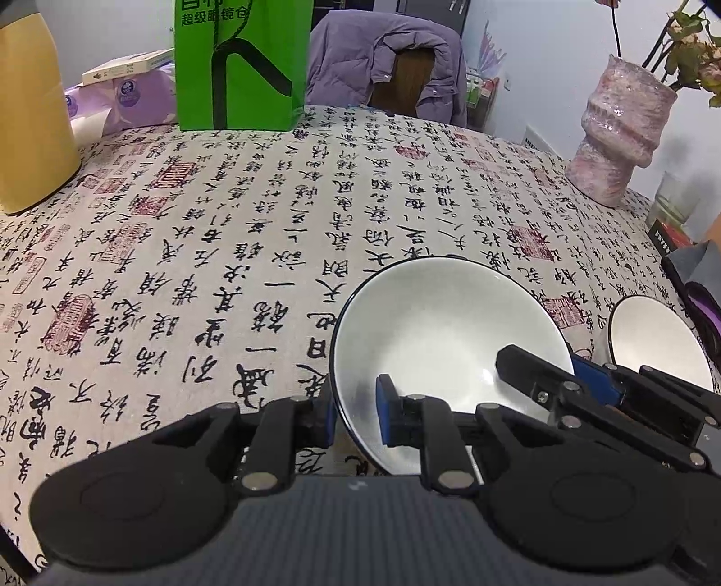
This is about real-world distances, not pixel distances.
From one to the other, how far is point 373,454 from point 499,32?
2315 mm

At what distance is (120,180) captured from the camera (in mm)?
308

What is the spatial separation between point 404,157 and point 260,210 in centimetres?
20.7

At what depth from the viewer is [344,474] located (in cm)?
15.6

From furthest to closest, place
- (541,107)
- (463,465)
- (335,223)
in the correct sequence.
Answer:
(541,107), (335,223), (463,465)

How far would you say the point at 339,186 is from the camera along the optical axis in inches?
12.98

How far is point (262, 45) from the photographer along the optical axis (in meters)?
0.324

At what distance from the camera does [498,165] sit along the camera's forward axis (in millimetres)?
436

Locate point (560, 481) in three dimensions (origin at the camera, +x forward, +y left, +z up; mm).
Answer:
(54, -42, -38)

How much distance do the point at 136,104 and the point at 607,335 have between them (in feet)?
2.107

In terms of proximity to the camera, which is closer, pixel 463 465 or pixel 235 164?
pixel 463 465

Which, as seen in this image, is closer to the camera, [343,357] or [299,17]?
[343,357]

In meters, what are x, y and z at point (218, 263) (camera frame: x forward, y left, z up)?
(0.241, 0.107, 0.028)

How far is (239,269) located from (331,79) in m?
0.936

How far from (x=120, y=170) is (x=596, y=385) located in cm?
50.2

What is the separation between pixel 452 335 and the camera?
17.3cm

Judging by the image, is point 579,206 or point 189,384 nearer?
point 189,384

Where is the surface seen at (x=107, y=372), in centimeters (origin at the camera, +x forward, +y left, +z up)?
(16.8, 16.1, -4.6)

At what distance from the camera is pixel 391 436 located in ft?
0.323

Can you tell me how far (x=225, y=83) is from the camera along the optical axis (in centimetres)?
35.9

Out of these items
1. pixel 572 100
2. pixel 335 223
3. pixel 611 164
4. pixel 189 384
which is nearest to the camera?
pixel 189 384

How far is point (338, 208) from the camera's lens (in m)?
0.304

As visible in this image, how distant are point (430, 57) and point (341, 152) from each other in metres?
0.784
